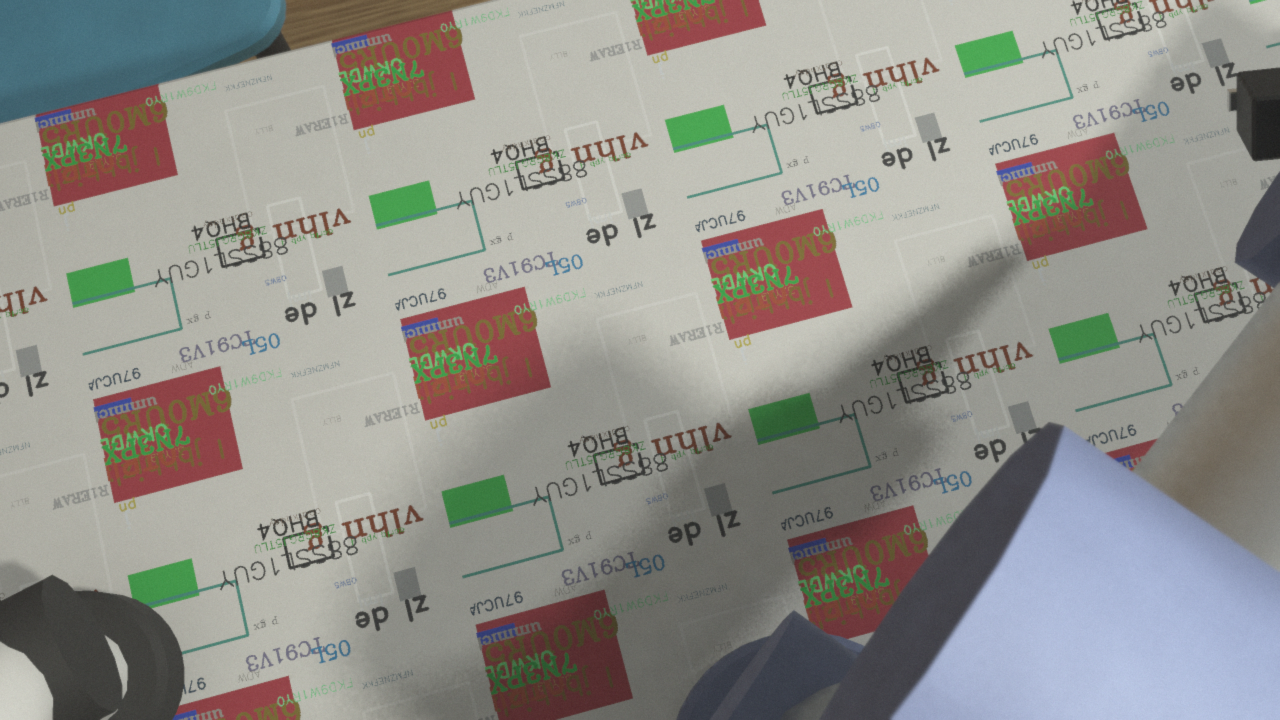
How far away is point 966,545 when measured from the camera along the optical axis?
300mm

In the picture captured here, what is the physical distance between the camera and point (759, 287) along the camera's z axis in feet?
2.584

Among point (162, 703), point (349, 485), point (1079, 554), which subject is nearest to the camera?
point (1079, 554)

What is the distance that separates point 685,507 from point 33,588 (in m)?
0.305

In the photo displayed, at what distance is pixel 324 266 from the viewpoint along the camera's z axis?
78.9cm

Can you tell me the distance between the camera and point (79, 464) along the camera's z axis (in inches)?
30.27

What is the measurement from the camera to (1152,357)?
30.74 inches

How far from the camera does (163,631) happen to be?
0.734 meters

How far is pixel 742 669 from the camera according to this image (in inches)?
28.16

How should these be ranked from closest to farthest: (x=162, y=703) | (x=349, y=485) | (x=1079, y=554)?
(x=1079, y=554), (x=162, y=703), (x=349, y=485)

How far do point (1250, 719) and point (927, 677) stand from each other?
0.053 metres

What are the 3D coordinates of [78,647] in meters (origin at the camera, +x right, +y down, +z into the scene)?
(-0.231, 0.118, 0.631)

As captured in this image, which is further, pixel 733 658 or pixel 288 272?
pixel 288 272

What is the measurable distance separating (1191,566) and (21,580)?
64.1 cm

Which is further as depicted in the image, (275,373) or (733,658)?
(275,373)

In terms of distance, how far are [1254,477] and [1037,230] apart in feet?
1.624

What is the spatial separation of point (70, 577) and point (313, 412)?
5.64 inches

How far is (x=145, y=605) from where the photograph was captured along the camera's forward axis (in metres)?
0.747

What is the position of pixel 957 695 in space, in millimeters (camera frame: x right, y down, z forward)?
(52, 54, 248)

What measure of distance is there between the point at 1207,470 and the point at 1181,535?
0.187 feet

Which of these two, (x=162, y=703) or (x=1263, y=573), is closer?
(x=1263, y=573)

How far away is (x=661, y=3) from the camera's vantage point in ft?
2.684

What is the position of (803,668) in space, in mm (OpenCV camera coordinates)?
(62, 118, 585)
